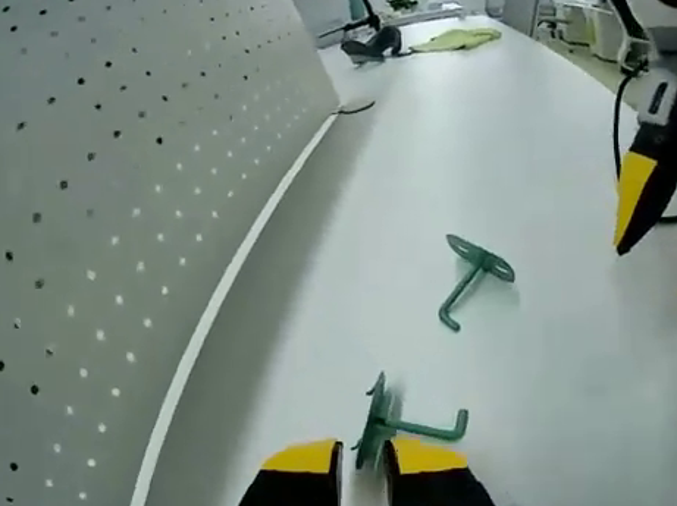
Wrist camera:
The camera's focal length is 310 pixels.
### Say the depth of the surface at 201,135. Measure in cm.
Around 22.6 cm.

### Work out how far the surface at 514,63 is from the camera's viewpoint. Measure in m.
I'd say 0.407 m.

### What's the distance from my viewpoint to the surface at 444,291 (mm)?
Approximately 163 mm.

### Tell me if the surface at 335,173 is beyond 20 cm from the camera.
yes

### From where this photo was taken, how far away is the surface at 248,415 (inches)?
Close to 6.1 in.

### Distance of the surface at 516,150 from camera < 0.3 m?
yes

